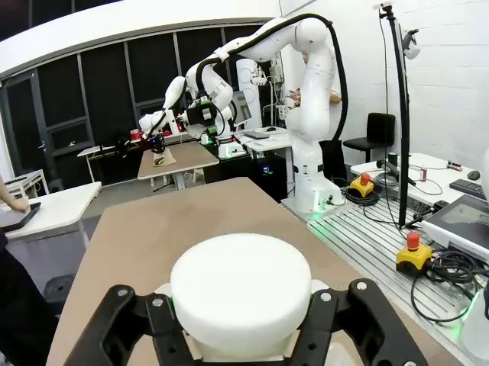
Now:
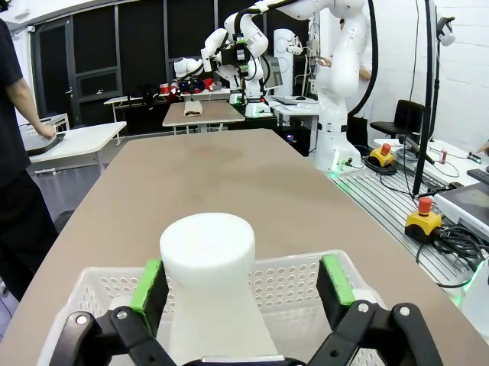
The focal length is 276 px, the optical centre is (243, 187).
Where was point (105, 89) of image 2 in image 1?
[76, 141]
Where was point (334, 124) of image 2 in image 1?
[310, 166]
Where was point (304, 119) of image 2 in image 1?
[277, 150]
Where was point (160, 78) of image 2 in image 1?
[129, 123]
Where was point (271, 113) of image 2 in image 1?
[244, 152]
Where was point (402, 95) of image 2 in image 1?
[371, 108]
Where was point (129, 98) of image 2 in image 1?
[102, 148]
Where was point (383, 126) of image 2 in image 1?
[356, 143]
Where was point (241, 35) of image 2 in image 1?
[205, 93]
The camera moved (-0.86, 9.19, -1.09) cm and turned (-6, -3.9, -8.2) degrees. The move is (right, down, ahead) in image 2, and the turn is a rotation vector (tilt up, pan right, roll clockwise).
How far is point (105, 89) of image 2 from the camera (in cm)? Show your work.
In image 1: (76, 141)
Lens distortion: too large to triangulate
Depth: about 427.9 cm
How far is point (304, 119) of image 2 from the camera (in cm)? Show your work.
In image 1: (277, 150)
Lens distortion: small
Corrected for the turn = (277, 150) rotated by (6, 3.9, 8.2) degrees = (304, 126)
Disparity in y = 126 - 119 = 7 px, too small to triangulate
Depth: about 233.0 cm
